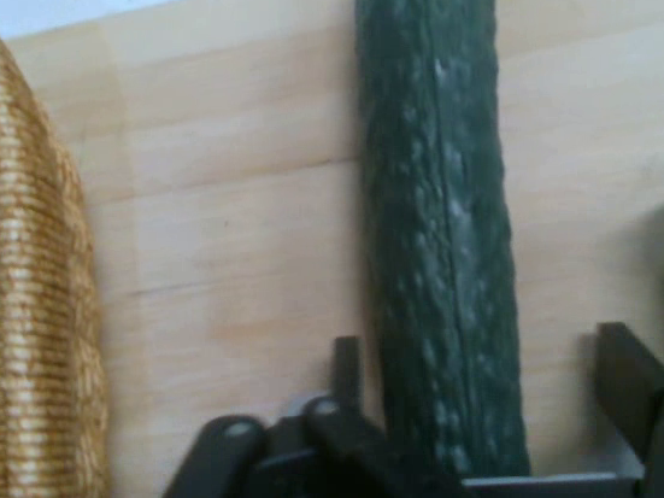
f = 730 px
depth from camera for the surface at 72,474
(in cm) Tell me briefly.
Approximately 17 cm.

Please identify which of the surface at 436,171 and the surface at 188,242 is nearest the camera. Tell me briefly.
The surface at 436,171 is nearer.

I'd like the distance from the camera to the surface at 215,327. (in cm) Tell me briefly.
Depth: 22 cm.

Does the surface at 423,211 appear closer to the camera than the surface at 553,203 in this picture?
yes

